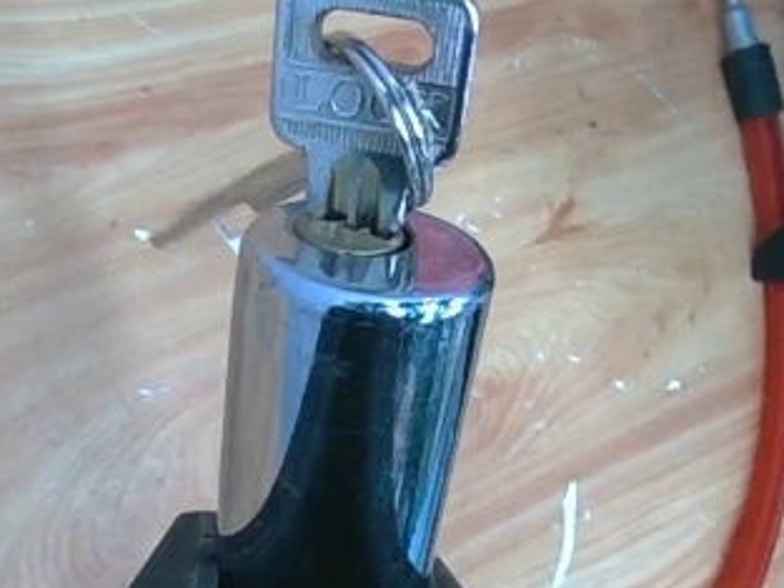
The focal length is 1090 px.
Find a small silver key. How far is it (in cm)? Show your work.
Pixel: (364, 128)
Endpoints: (273, 91), (461, 117)
Apparent size = √((461 − 273)² + (117 − 91)²) = 190 px
Actual size ≈ 1.7 cm
Depth = focal length × actual size / apparent size = 1090 × 1.7 / 190 = 9.8 cm
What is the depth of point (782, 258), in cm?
38.5
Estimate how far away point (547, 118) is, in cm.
34.9
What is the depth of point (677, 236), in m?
0.377
